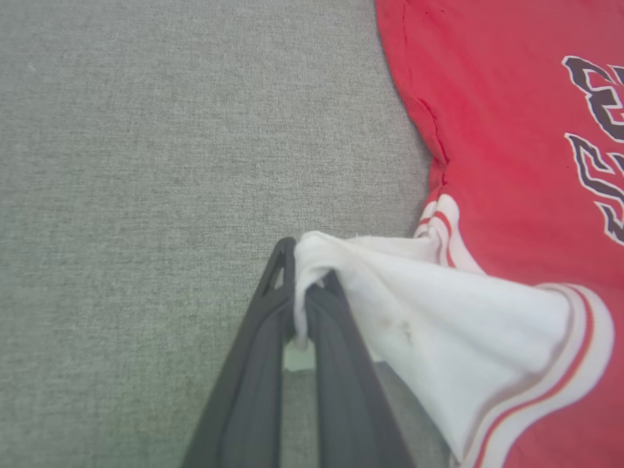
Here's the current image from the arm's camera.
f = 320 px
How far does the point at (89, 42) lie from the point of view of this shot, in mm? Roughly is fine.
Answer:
170 mm
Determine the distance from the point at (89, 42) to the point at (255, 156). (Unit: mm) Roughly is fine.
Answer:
123 mm
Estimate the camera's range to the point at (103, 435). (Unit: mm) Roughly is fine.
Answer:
105 mm
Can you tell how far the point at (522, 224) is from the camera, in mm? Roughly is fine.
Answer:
155 mm
